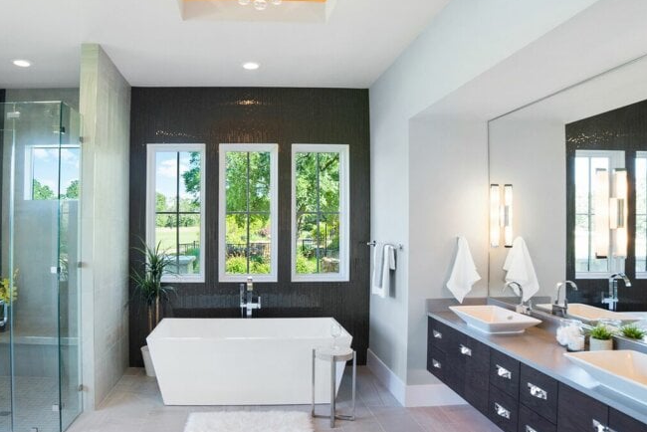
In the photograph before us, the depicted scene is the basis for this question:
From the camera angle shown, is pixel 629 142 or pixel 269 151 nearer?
pixel 629 142

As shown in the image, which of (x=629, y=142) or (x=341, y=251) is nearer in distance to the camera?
(x=629, y=142)

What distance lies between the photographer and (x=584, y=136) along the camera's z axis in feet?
9.64

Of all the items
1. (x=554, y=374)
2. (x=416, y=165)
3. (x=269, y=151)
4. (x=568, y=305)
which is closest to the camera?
(x=554, y=374)

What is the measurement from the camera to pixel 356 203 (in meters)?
4.65

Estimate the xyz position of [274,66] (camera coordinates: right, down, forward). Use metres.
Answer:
(-0.45, -1.28, 3.88)

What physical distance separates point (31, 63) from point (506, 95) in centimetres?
366

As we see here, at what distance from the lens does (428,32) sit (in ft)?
10.8

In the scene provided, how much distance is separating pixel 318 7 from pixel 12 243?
104 inches

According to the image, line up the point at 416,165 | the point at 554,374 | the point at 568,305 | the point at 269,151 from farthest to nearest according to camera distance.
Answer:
1. the point at 269,151
2. the point at 416,165
3. the point at 568,305
4. the point at 554,374

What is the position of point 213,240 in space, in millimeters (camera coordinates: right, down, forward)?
(-1114, 244, 4385)

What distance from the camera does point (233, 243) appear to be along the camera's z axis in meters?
4.45

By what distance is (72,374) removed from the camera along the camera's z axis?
3.05 m

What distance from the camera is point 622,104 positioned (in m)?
2.67

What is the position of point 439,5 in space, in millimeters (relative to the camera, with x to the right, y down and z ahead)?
(682, -1293, 2955)

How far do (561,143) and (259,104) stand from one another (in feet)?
8.52

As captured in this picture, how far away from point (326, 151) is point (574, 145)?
7.27 ft

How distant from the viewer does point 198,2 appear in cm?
297

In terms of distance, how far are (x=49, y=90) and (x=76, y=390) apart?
9.59 feet

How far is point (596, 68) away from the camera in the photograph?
263 centimetres

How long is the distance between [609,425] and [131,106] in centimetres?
424

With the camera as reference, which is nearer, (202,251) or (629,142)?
(629,142)

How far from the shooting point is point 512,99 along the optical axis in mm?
3253
